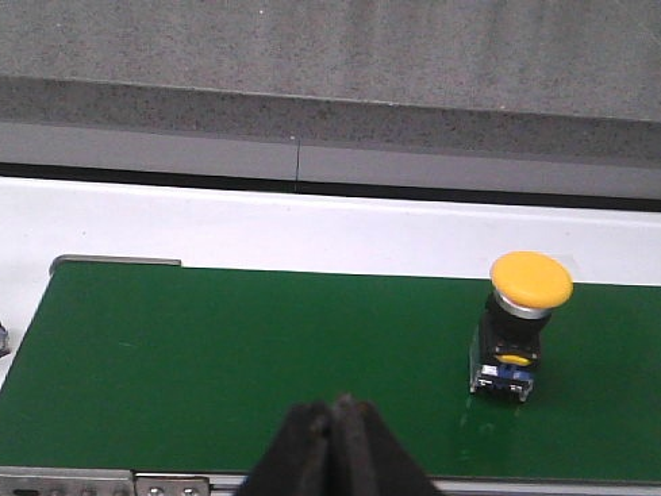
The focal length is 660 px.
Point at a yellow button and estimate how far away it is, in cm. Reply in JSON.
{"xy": [533, 280], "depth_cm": 32.9}
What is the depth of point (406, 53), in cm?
63.2
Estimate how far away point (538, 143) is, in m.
0.578
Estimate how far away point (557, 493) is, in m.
0.322
